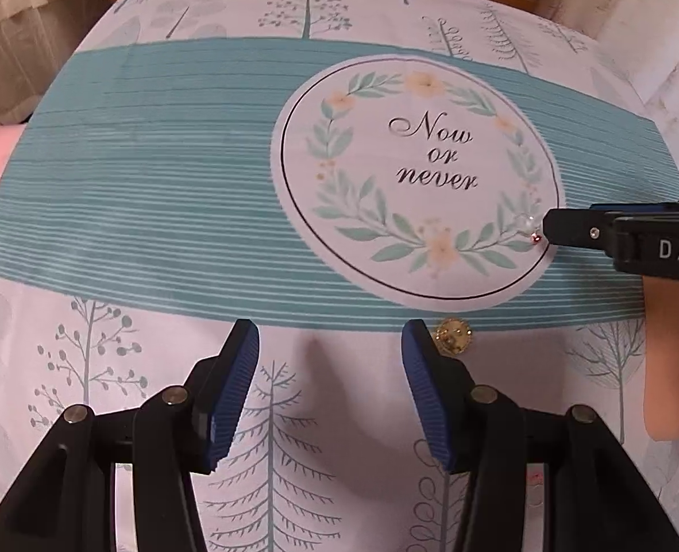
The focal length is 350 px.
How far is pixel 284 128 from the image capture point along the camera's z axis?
207 millimetres

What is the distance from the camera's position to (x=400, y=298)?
0.18 metres

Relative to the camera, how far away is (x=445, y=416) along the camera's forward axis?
7.6 centimetres

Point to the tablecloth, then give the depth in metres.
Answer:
[157, 190], 0.185 metres

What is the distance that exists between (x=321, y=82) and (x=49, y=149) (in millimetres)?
217

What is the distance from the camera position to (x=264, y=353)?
0.16 meters

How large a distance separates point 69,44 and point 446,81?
1092mm

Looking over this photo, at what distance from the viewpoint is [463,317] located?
177 millimetres

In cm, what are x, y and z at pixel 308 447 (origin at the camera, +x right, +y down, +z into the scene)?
(-1.4, 8.0, 15.1)

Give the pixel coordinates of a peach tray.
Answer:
[668,375]

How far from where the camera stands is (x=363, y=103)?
0.22 m

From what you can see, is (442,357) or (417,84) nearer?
(442,357)

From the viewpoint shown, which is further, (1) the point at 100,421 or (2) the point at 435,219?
(2) the point at 435,219

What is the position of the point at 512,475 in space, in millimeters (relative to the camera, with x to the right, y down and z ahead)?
(33, 40, 54)

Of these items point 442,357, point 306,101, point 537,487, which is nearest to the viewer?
point 442,357

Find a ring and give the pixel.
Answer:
[537, 238]

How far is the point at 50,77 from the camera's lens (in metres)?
0.70

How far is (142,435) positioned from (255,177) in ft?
0.52

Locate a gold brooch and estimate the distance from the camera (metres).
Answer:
(451, 334), 0.170 metres

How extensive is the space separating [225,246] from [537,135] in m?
0.24

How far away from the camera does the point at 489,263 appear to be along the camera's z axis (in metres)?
0.19
